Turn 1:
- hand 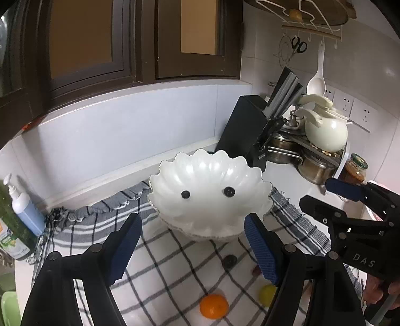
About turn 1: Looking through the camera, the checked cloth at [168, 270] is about 25.1 centimeters away.
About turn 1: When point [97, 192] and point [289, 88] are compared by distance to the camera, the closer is point [289, 88].
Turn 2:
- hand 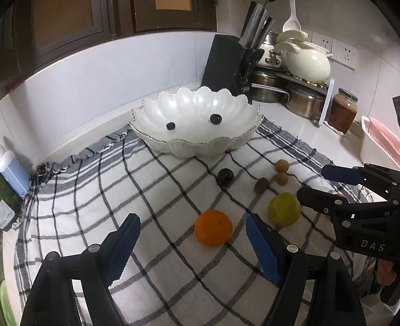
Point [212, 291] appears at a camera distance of 14.3 centimeters.
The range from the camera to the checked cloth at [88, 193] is 24.9 centimeters.
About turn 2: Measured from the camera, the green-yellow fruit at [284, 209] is 18.1 centimeters away.
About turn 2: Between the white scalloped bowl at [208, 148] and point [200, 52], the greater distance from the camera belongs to point [200, 52].
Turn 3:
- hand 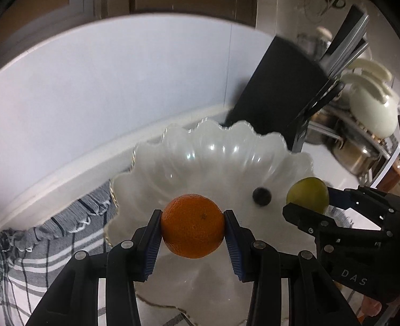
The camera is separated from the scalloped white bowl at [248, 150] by 26.6 centimeters.
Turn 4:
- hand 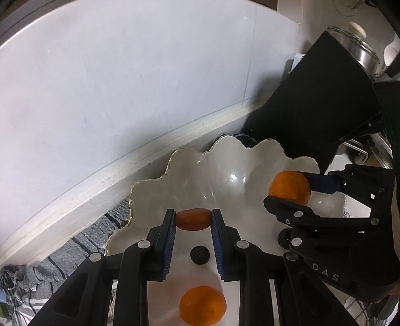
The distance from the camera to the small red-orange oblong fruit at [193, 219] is 11.1 centimeters.
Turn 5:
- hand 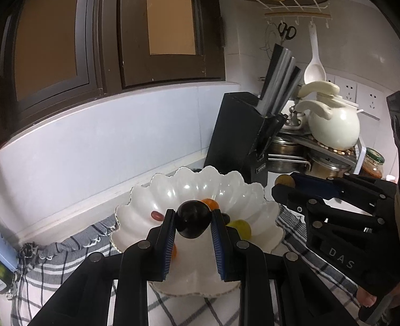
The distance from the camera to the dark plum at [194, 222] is 10.7 centimeters.
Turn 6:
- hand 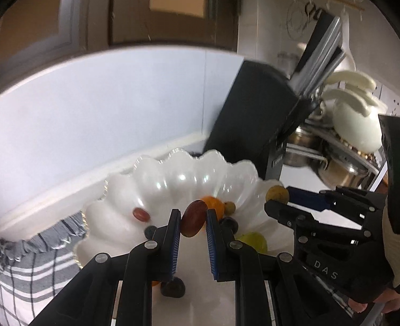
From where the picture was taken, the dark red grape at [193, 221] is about 11.1 centimeters away.
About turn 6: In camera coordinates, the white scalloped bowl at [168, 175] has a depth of 26.8 centimeters.
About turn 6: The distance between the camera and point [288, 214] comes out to 12.2 centimeters.
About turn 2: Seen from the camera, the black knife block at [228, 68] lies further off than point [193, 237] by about 18.8 centimeters.
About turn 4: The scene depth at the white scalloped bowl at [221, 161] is 19.8 centimeters.
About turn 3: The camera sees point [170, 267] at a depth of 14.4 centimeters.
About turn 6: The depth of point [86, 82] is 17.1 centimeters.
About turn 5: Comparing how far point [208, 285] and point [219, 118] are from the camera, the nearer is point [208, 285].
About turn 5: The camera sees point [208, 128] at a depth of 46.9 centimeters.
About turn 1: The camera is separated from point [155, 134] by 42.5 centimeters.
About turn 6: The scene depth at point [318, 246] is 7.5 centimeters.
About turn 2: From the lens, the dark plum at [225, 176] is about 25.2 centimeters away.
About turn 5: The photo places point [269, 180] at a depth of 43.3 centimeters.
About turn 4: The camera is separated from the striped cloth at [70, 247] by 15.1 centimeters.
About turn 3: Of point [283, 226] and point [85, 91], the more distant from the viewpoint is point [283, 226].
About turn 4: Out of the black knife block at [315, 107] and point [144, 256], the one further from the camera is the black knife block at [315, 107].
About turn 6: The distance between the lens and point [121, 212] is 21.2 centimeters.
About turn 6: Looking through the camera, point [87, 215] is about 15.8 centimeters away.
